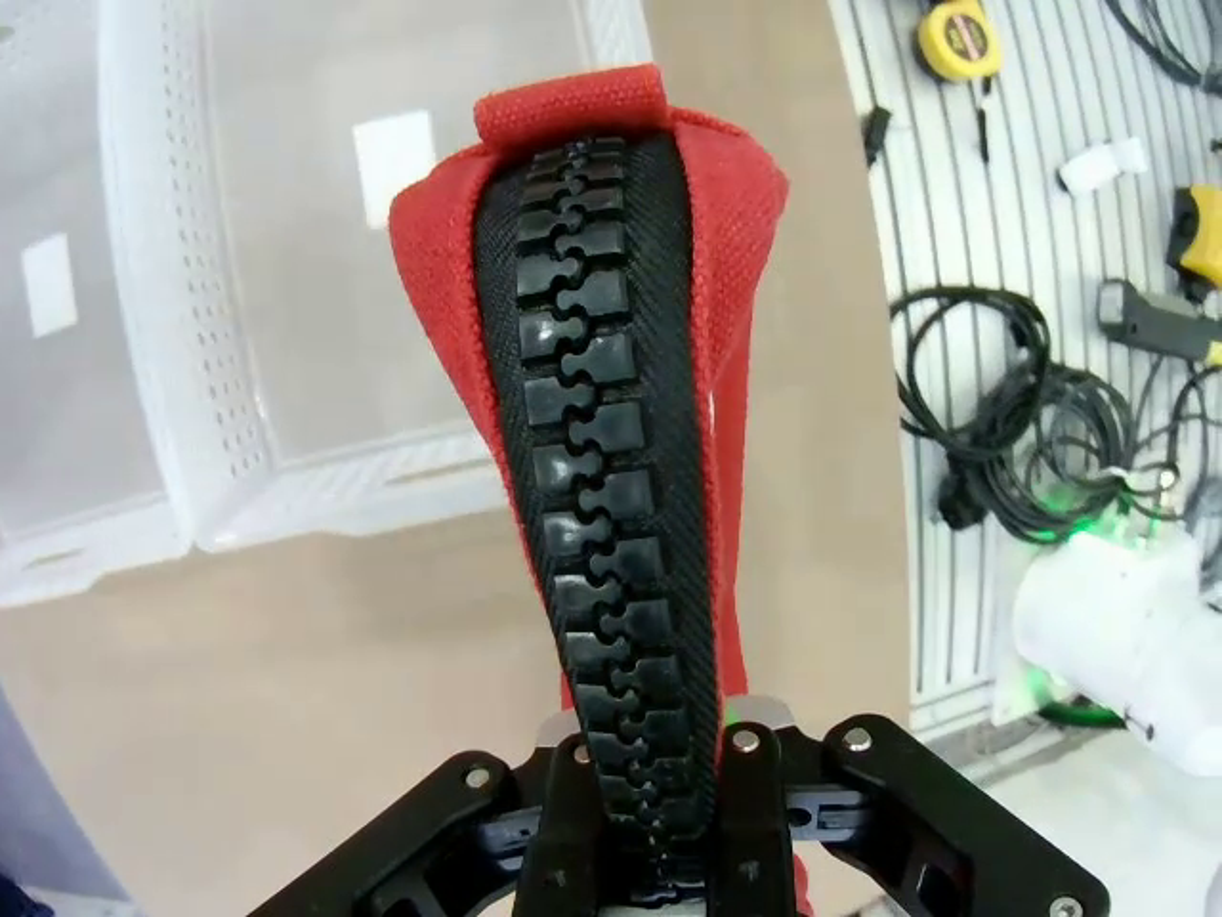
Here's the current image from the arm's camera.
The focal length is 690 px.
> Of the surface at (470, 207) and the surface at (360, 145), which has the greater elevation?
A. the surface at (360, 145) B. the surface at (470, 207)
B
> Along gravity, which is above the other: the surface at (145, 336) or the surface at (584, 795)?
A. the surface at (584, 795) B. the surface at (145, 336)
A
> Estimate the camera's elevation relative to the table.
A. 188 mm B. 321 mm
B
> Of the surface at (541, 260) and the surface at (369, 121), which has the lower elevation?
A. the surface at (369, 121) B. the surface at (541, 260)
A
